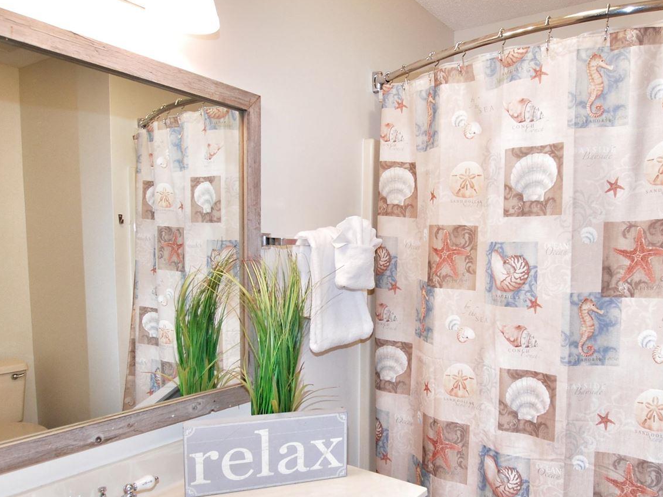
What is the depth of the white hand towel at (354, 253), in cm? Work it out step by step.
Opposite edges: (360, 216), (348, 289)
Real span ≈ 24.3 cm
Span in pixels = sqrt((360 - 348)^2 + (289 - 216)^2) = 74 px
Focal length ≈ 500 px
Distance = focal length * real span / span in pixels = 500 * 24.3 / 74 = 164.2 cm
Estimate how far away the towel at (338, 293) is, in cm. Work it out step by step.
Opposite edges: (338, 223), (354, 344)
Real span ≈ 40.1 cm
Span in pixels = sqrt((354 - 338)^2 + (344 - 223)^2) = 122 px
Distance = focal length * real span / span in pixels = 500 * 40.1 / 122 = 164.3 cm
